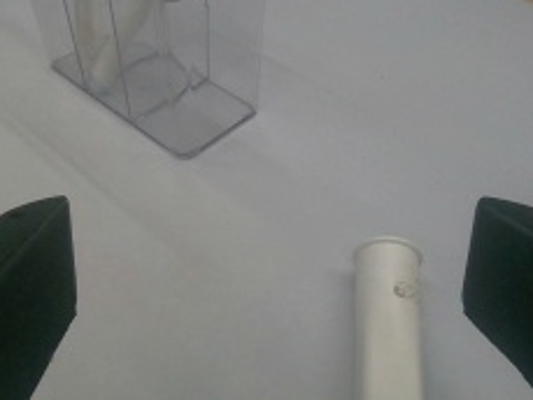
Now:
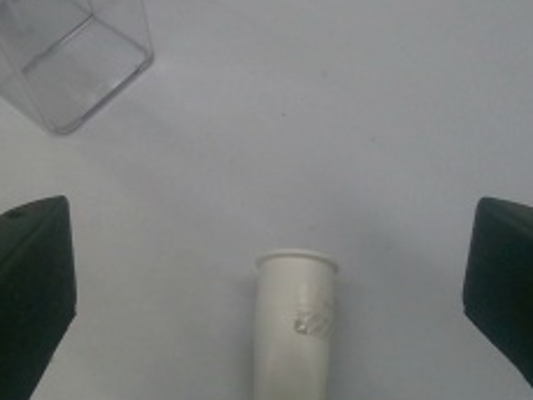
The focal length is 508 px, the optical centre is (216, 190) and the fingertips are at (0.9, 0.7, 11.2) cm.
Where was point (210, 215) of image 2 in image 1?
[307, 224]
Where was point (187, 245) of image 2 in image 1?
[290, 245]
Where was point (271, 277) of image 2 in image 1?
[370, 258]
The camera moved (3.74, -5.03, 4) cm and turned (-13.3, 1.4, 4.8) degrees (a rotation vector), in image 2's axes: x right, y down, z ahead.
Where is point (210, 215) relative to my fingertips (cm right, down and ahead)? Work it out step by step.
Match in image 1: (307, 224)
Lens distortion: small
Without the rotation = (307, 224) rotated by (13.3, -1.4, -4.8) degrees = (293, 98)
Parallax in y = 98 - 215 = -117 px
Pixels from centre = 98 - 190 = -92 px
Depth = (focal length * move down - pixels from centre * move ahead) / parallax = (508 * (-5.03) - (-92) * 4) / (-117) = (-2555.24 - (-368)) / (-117) = -2187.24 / (-117) = 18.7 cm
Right of the camera = (x - centre x) * depth / focal length = (210 - 216) * 18.7 / 508 = -0.2 cm
Down from the camera = (y - centre y) * depth / focal length = (215 - 190) * 18.7 / 508 = 0.9 cm
From the fingertips = (right, down, depth) - fingertips = (-0.2, 0.9, 18.7) - (0.9, 0.7, 11.2) = (-1.1, 0.2, 7.5) cm
Between the fingers? no
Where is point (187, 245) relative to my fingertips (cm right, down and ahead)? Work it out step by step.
Match in image 1: (290, 245)
Lens distortion: small
Without the rotation = (290, 245) rotated by (13.3, -1.4, -4.8) degrees = (277, 121)
Parallax in y = 121 - 245 = -124 px
Pixels from centre = 121 - 190 = -69 px
Depth = (focal length * move down - pixels from centre * move ahead) / parallax = (508 * (-5.03) - (-69) * 4) / (-124) = (-2555.24 - (-276)) / (-124) = -2279.24 / (-124) = 18.4 cm
Right of the camera = (x - centre x) * depth / focal length = (187 - 216) * 18.4 / 508 = -1.1 cm
Down from the camera = (y - centre y) * depth / focal length = (245 - 190) * 18.4 / 508 = 2.0 cm
From the fingertips = (right, down, depth) - fingertips = (-1.1, 2.0, 18.4) - (0.9, 0.7, 11.2) = (-2.0, 1.3, 7.2) cm
Between the fingers? no
